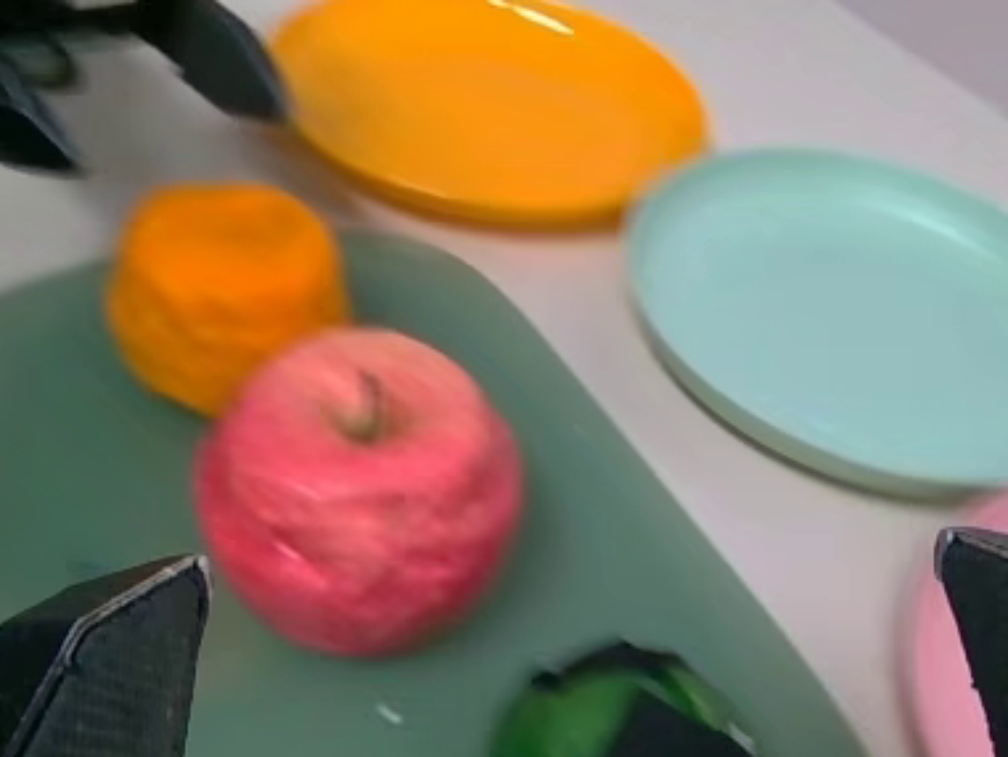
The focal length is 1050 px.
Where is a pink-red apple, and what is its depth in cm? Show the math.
Position in the image: (358, 477)
Edges: (249, 603), (472, 380)
Apparent size = √((472 − 249)² + (603 − 380)²) = 315 px
True size ≈ 7.6 cm
Distance from the camera = focal length × true size ÷ apparent size = 1050 × 7.6 ÷ 315 = 25.3 cm
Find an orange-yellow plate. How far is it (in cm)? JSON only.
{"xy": [556, 146], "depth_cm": 46.9}
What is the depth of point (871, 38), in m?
0.61
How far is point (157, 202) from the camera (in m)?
0.31
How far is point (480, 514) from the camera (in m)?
0.25
